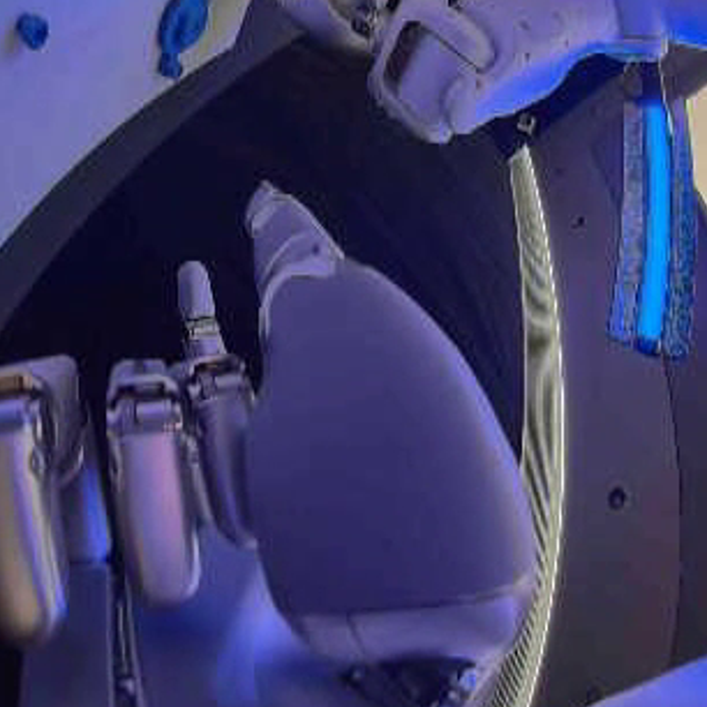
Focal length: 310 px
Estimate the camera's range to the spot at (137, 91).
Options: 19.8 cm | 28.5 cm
19.8 cm
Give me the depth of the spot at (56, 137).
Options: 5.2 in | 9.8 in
5.2 in
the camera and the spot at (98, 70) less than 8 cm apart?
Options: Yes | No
No
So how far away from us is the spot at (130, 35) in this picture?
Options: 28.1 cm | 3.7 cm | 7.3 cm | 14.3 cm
14.3 cm
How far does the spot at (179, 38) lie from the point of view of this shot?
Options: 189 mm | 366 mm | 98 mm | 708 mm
189 mm
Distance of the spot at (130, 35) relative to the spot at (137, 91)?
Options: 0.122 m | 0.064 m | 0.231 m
0.064 m
